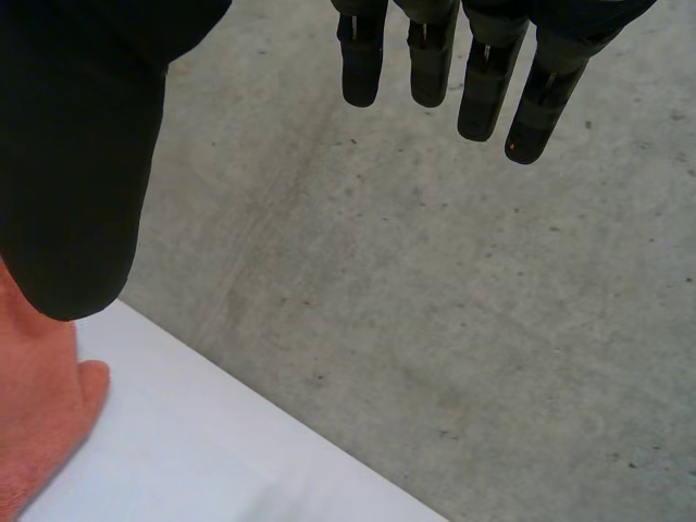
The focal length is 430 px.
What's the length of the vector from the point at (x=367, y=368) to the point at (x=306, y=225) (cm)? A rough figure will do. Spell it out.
Twenty-four centimetres
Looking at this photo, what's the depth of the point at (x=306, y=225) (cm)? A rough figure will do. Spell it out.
Sixty-eight centimetres
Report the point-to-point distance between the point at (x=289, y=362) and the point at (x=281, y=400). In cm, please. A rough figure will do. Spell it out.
Six centimetres
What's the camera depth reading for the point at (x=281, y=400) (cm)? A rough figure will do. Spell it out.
Sixty-nine centimetres
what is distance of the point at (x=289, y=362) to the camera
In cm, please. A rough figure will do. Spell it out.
Sixty-nine centimetres
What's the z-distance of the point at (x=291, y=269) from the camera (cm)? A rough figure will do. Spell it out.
Sixty-nine centimetres
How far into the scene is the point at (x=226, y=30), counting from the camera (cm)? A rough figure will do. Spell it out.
Seventy-two centimetres
